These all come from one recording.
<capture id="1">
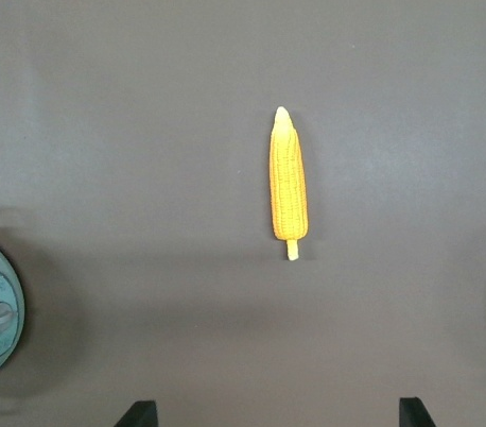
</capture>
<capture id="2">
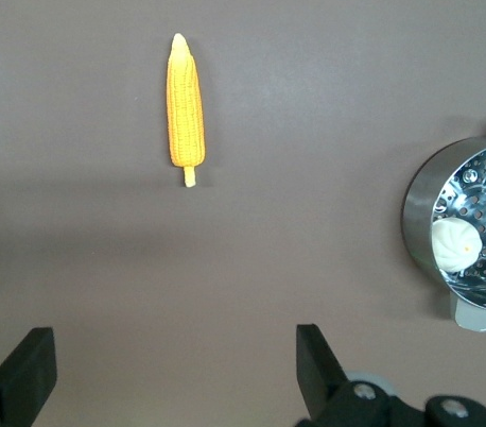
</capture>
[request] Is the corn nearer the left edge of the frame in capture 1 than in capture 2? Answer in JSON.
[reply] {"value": "no"}
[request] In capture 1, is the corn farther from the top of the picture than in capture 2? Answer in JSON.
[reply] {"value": "yes"}
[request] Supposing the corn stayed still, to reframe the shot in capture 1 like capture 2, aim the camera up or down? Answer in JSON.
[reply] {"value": "down"}
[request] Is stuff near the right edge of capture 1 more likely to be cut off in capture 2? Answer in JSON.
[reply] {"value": "no"}
